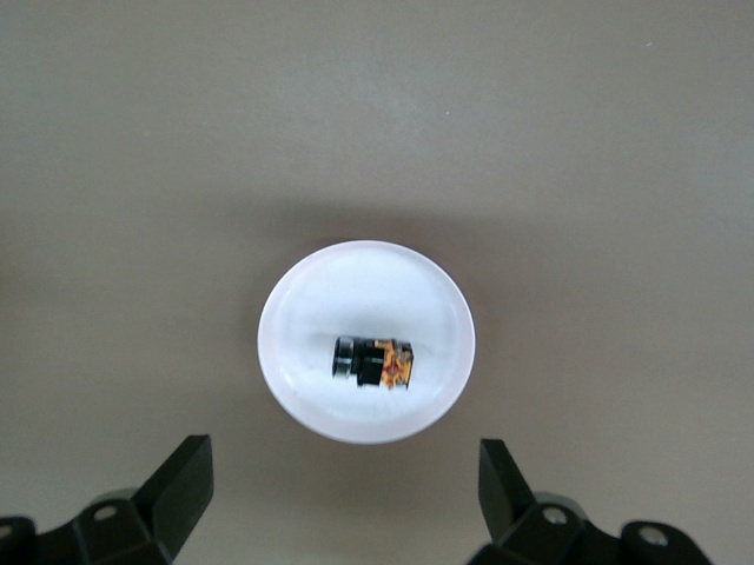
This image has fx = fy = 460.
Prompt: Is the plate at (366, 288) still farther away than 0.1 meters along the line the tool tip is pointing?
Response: Yep

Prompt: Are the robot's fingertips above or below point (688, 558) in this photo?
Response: Above

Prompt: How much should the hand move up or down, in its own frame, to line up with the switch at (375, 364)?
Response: Down 0.03 meters

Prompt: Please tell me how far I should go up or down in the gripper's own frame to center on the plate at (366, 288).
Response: Up 0.03 meters

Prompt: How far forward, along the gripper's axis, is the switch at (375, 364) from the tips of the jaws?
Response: 0.21 meters

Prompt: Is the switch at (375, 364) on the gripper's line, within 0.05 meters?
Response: Yep

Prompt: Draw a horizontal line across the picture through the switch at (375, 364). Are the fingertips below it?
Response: Yep

